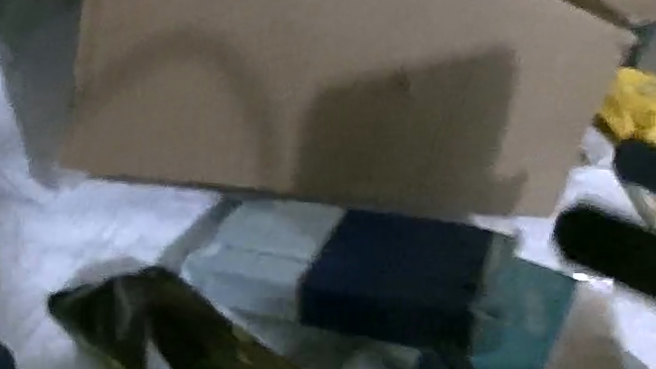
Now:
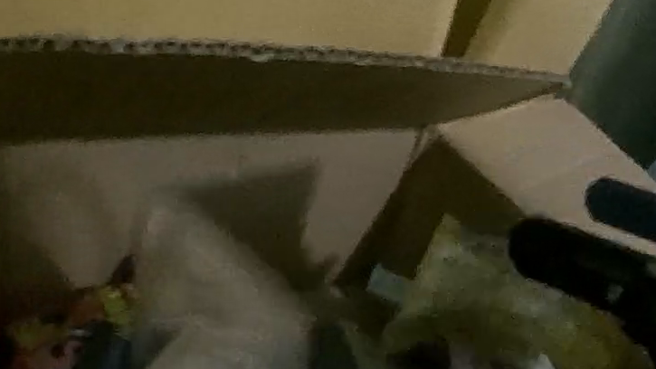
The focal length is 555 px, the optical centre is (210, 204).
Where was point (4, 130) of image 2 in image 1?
out of view
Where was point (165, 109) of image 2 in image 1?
out of view
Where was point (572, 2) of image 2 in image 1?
out of view
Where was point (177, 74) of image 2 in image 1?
out of view
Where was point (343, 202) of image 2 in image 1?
out of view
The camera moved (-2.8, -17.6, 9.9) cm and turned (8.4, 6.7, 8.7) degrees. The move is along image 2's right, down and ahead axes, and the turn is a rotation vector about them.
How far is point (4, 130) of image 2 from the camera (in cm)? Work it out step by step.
Same point in image 1: out of view, so can't triangulate
Depth ≈ 21.3 cm
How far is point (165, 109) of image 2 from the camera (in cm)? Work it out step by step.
Same point in image 1: out of view, so can't triangulate
Depth ≈ 21.2 cm
